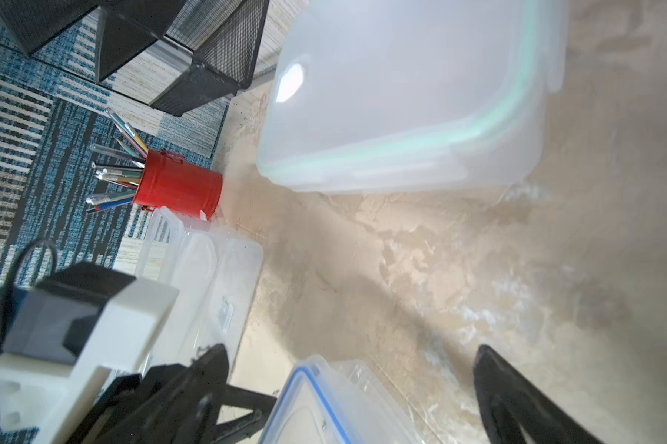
pre-approach TCP alignment for the green-rimmed lidded lunch box at column 403, row 96 = Right: 2.3 cm; up: 8.4 cm.
